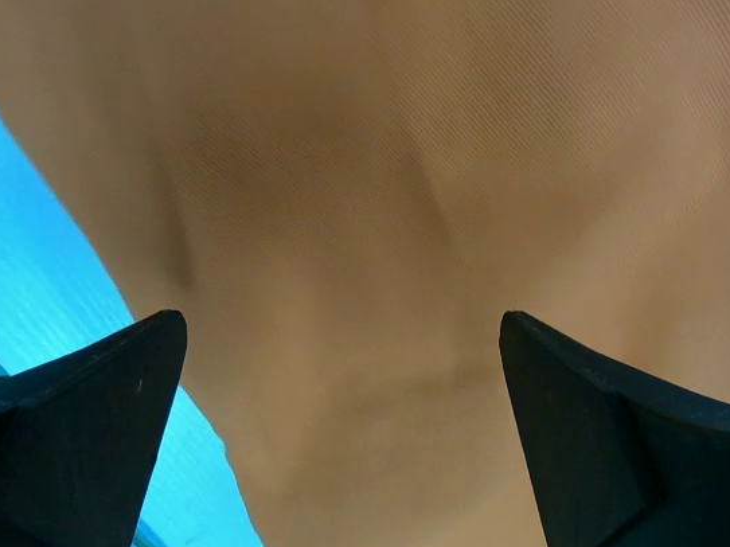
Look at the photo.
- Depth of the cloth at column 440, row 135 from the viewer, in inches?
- The cloth at column 440, row 135 sits about 6.6 inches away.
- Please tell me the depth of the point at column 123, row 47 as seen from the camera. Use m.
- Around 0.148 meters.
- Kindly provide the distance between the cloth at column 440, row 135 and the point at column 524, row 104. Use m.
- About 0.029 meters, straight-line.
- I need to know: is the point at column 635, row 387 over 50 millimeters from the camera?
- Yes
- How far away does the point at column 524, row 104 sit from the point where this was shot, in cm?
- Looks like 16.7 centimeters.
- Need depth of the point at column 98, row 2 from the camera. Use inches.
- It's 5.6 inches away.
